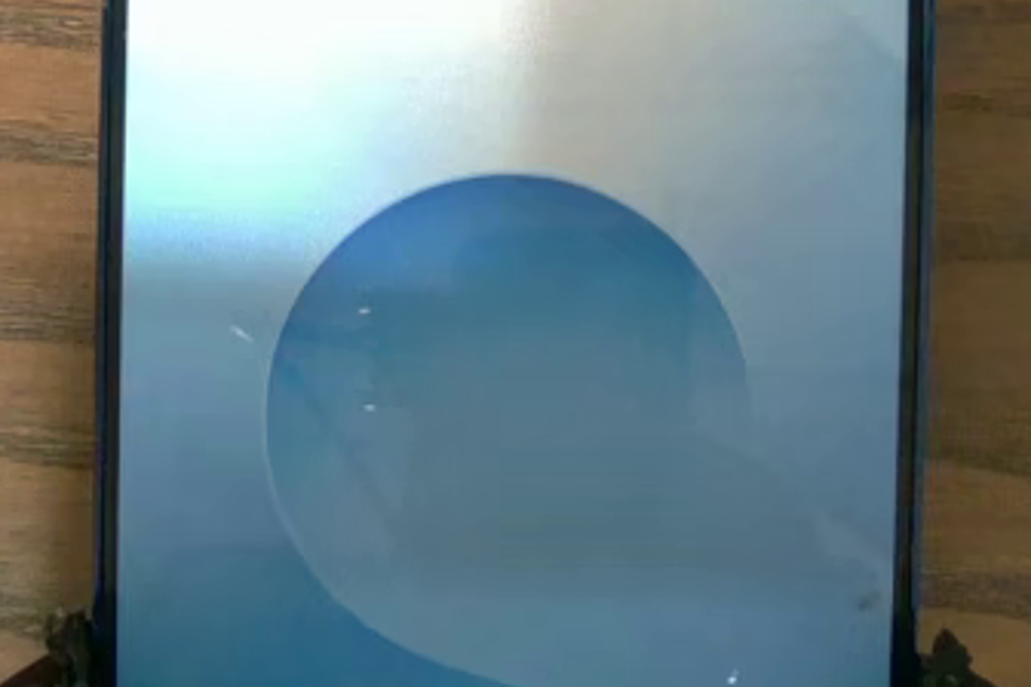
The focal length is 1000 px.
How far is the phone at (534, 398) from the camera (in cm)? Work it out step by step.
Physical size ≈ 7.5 cm
Endpoints: (98, 392), (917, 404)
Size in the image = √((917 - 98)² + (404 - 392)²) = 819 px
Depth = focal length · physical size / size in the image = 1000 · 7.5 / 819 = 9.2 cm
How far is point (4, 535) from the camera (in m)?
0.096
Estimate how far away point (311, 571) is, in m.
0.090
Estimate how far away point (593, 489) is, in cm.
9.0
